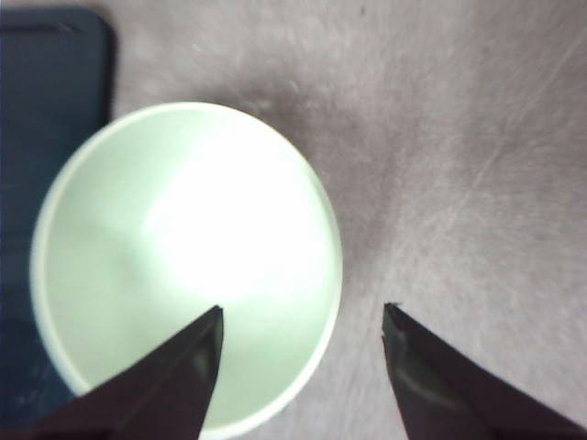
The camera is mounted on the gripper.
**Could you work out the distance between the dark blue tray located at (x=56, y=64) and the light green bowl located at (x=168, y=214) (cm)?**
The Euclidean distance from the dark blue tray located at (x=56, y=64) to the light green bowl located at (x=168, y=214) measures 11.3 cm.

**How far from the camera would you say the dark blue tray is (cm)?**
The depth of the dark blue tray is 24.4 cm.

